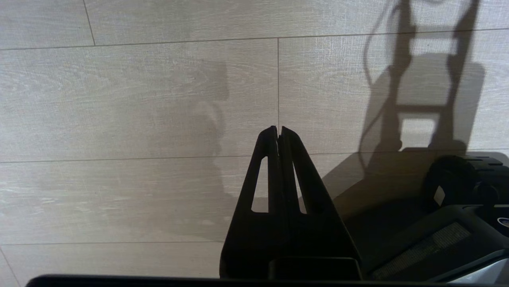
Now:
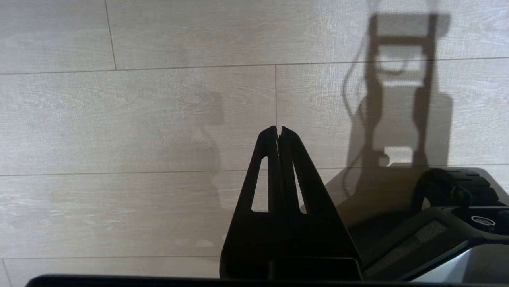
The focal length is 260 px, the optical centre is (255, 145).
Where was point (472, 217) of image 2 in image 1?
[498, 219]
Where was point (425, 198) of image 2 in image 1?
[439, 187]
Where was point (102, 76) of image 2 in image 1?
[80, 53]
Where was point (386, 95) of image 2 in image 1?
[404, 73]
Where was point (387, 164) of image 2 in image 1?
[399, 149]
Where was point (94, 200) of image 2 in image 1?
[85, 188]
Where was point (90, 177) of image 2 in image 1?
[79, 164]
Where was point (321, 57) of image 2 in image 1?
[331, 29]
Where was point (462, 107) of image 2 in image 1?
[489, 86]
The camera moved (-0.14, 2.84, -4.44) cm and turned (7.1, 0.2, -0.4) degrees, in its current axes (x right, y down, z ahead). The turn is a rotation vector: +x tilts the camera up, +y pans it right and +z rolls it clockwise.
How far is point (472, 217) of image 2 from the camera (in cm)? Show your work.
Same point in image 1: (498, 219)
Lens distortion: small
Corrected for the turn = (498, 219) rotated by (-7.1, -0.2, 0.4) degrees = (507, 257)
Shift in y = 257 − 217 = 40 px
Pixels from centre = 257 − 145 = 112 px
Depth = (focal length × move down − pixels from centre × move ahead) / shift = (260 × 2.84 − 112 × (-4.44)) / 40 = (738.4 − (-497.28)) / 40 = 1235.68 / 40 = 30.9 cm
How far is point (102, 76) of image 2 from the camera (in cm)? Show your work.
Same point in image 1: (80, 53)
Lens distortion: small
Corrected for the turn = (80, 53) rotated by (-7.1, -0.2, 0.4) degrees = (85, 87)
Shift in x = 85 − 102 = -17 px
Pixels from centre = 85 − 255 = -170 px
Depth = (focal length × move right − pixels from centre × move ahead) / shift = (260 × (-0.14) − (-170) × (-4.44)) / (-17) = (-36.4 − 754.8) / (-17) = -791.2 / (-17) = 46.5 cm
